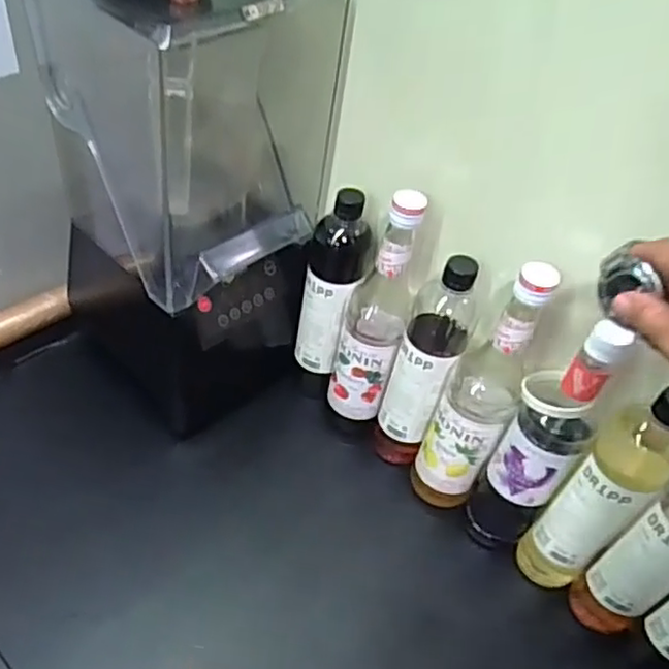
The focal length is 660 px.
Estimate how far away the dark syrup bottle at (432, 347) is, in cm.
72.6
